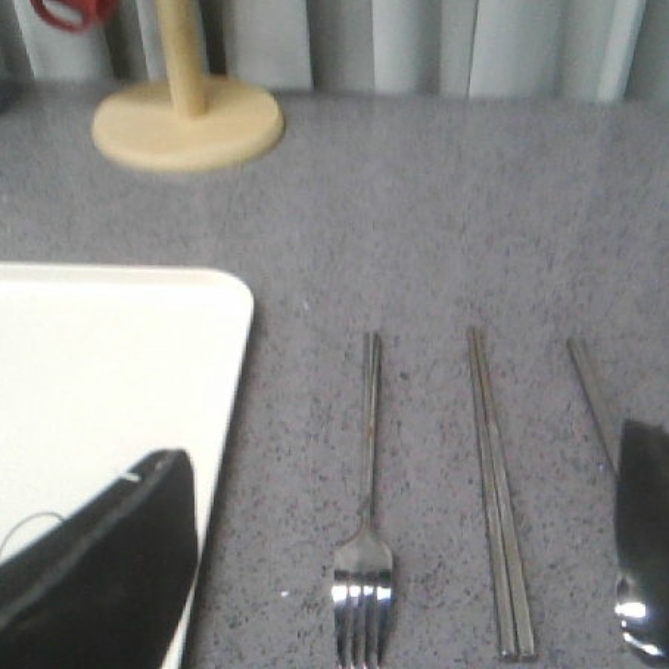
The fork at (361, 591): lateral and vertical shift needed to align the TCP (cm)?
left 1.9 and down 14.4
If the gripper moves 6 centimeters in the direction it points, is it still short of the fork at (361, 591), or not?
yes
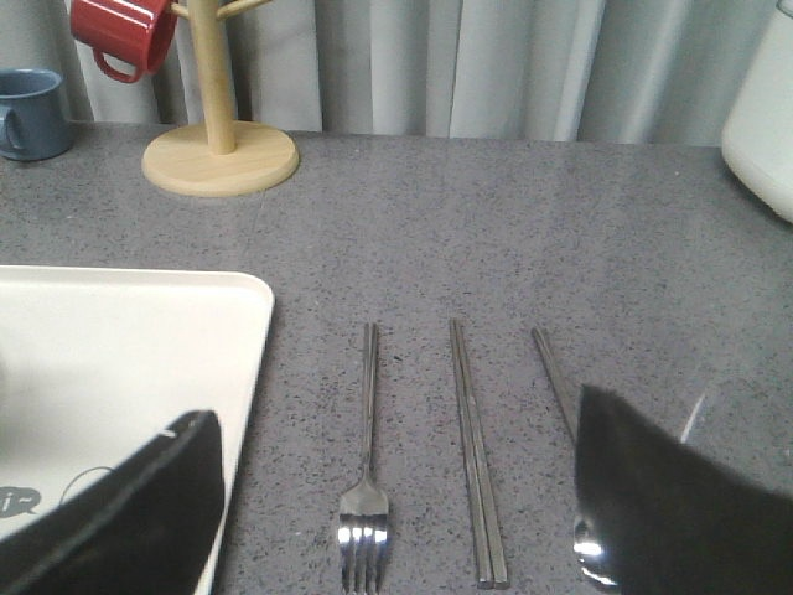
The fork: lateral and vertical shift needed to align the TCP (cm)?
left 1.9 and down 14.7
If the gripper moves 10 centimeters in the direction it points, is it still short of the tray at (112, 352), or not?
yes
